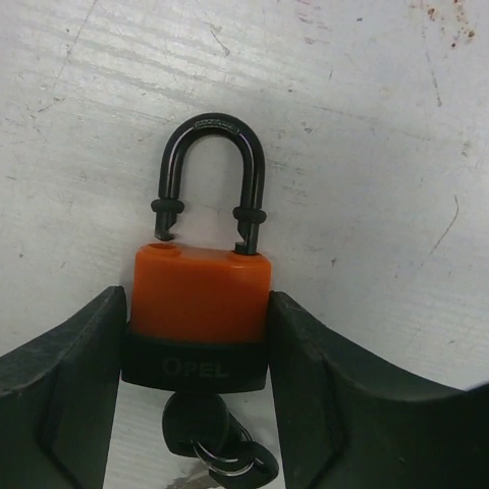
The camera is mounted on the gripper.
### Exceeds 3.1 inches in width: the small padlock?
No

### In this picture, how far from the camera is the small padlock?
About 5.2 inches

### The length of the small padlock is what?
About 3.3 inches

